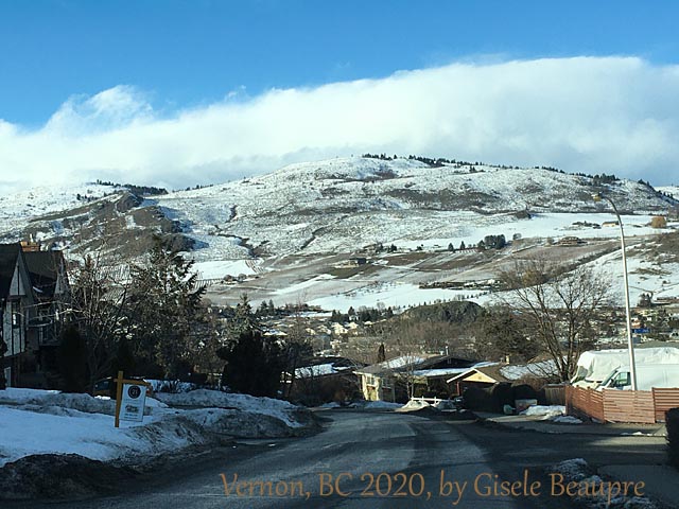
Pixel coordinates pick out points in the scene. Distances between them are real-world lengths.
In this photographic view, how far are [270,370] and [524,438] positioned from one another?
20195mm

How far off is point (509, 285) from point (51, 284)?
32321 mm

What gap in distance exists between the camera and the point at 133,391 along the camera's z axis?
57.9ft

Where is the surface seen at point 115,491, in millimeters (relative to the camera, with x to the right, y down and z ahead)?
(-3393, 3585, 11898)

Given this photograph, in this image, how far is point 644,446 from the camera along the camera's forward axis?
18359 mm

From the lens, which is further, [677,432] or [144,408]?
[144,408]

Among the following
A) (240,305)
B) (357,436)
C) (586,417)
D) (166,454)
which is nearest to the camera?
(166,454)

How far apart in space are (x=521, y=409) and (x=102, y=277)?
2350 cm

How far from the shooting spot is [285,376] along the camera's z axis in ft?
206

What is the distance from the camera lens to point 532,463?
15.6 metres

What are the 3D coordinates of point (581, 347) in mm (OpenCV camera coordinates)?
(16241, 6219, 52719)

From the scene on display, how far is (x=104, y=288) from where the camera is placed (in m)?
32.3

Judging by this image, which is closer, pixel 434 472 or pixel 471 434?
pixel 434 472

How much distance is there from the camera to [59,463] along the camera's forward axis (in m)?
12.1

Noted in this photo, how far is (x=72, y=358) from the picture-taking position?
29438 mm

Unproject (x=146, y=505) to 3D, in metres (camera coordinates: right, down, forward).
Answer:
(-2.62, 3.42, 10.73)

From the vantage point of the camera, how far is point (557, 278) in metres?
57.2

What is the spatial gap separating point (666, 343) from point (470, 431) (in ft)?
79.9

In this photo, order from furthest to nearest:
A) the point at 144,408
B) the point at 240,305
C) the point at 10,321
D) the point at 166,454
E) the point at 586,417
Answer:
the point at 240,305 > the point at 10,321 > the point at 586,417 > the point at 144,408 > the point at 166,454

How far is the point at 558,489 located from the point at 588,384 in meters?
26.0

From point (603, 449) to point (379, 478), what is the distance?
295 inches

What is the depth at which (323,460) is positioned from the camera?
54.2 ft

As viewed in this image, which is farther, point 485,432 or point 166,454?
point 485,432
